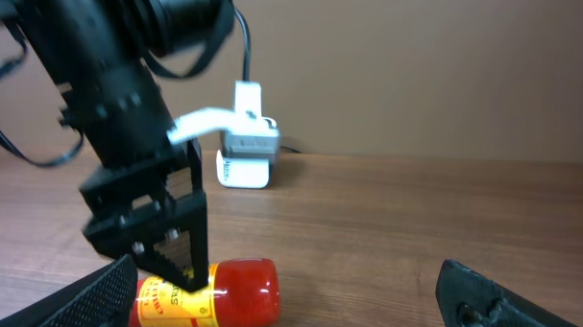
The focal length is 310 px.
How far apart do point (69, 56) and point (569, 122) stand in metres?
0.70

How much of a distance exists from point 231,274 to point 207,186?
286 mm

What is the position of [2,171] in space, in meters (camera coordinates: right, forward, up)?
(-0.602, 0.635, -0.016)

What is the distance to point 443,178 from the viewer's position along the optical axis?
0.53 meters

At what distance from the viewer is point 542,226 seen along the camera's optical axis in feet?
1.33

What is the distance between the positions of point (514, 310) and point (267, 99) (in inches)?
22.77

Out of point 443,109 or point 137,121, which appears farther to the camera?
point 443,109

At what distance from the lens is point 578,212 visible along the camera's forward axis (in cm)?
43.0

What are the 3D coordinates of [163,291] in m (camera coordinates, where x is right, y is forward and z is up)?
(-0.111, 0.268, -0.111)

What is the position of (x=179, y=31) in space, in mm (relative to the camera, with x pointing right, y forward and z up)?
(-74, 203, 88)

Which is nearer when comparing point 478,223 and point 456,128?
point 478,223

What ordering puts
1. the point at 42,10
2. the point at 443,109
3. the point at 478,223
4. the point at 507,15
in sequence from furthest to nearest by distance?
1. the point at 443,109
2. the point at 507,15
3. the point at 478,223
4. the point at 42,10

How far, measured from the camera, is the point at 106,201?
18.0cm

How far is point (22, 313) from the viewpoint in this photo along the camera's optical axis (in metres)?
0.06

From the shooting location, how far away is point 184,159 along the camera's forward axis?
0.616 ft

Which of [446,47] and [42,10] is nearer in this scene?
[42,10]

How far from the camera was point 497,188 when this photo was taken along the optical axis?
494 millimetres

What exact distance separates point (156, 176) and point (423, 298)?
0.907 ft

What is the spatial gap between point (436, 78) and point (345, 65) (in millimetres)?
159

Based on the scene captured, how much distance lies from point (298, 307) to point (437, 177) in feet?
1.15

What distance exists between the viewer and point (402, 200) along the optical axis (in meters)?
0.47

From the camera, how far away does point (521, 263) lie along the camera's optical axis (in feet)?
1.15

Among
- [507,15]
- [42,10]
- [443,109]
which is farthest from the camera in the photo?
[443,109]
